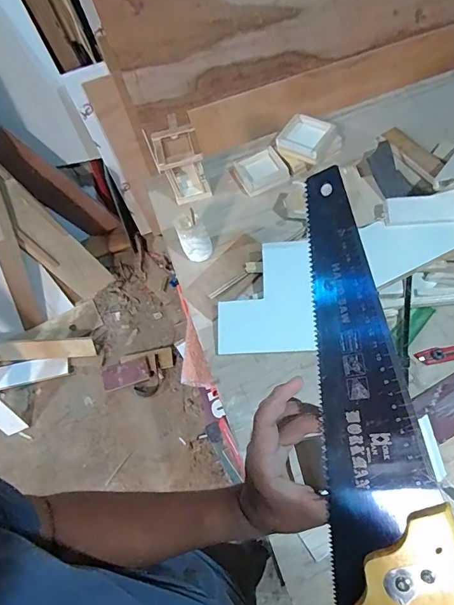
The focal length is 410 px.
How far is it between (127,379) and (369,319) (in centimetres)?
153.6

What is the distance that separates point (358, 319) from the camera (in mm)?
308

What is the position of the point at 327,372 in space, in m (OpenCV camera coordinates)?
(0.082, 0.059, 0.315)

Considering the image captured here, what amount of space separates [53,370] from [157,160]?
1166 millimetres

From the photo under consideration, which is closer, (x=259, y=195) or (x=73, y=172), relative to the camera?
(x=259, y=195)

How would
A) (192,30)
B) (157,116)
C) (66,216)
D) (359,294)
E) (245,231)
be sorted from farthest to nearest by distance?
1. (66,216)
2. (157,116)
3. (192,30)
4. (245,231)
5. (359,294)

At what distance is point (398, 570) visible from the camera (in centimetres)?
26.1

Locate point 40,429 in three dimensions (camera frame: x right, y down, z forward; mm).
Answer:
(-756, 544, 1710)

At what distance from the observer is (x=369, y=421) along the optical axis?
0.961 feet

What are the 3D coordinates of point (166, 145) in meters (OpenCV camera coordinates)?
(-0.128, -0.347, 1.050)

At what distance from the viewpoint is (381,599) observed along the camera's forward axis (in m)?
0.261

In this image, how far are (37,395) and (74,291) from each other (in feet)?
1.603

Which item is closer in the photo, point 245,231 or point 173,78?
point 245,231

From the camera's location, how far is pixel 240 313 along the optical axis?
881 millimetres

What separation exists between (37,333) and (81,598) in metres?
1.883

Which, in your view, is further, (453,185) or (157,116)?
(157,116)

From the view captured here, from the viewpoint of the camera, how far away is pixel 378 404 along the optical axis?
291 millimetres

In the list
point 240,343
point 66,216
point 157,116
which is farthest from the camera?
point 66,216

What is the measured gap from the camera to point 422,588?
250 mm

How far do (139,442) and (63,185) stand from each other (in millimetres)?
1200

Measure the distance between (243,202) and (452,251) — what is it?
20.05 inches

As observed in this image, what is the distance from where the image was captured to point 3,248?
1.878m

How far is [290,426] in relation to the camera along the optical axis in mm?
324
